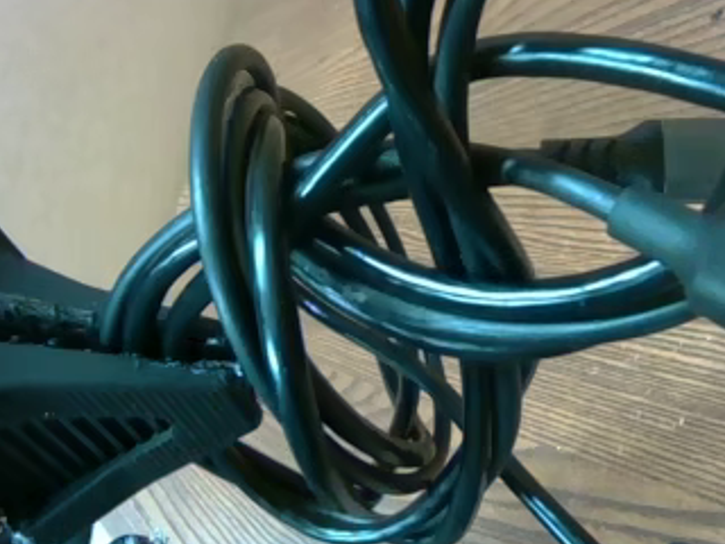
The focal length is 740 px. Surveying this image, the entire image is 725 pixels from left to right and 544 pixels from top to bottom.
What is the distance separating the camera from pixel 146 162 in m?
0.99

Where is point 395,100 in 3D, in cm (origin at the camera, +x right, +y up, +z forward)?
(0.5, 2.3, 9.8)

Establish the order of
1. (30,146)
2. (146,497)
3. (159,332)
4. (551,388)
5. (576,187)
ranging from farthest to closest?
1. (30,146)
2. (146,497)
3. (551,388)
4. (159,332)
5. (576,187)

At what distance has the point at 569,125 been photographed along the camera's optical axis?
1.368ft

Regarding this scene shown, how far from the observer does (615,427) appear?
33.2 cm

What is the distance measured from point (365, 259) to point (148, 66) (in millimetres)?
948

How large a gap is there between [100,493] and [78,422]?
0.058 ft

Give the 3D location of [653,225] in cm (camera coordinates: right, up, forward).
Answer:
(3.7, 0.6, 9.0)

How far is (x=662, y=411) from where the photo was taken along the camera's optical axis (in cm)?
31.4

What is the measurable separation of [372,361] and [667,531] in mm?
250

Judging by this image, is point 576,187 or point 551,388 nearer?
point 576,187

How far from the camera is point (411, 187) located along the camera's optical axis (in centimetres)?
10.6

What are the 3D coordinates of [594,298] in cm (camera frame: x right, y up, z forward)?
(3.1, -0.4, 9.6)

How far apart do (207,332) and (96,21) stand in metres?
0.92

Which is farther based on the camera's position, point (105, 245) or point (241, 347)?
point (105, 245)

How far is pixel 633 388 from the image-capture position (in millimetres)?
330

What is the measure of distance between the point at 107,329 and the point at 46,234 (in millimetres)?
876

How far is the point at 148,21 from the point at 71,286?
92.1 centimetres

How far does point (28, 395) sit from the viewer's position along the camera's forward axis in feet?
0.41

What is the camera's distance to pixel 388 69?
0.318 ft

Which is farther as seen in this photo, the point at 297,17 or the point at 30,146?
the point at 30,146

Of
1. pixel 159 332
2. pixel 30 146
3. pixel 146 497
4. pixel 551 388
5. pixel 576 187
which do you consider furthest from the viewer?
pixel 30 146

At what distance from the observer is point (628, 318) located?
95 mm
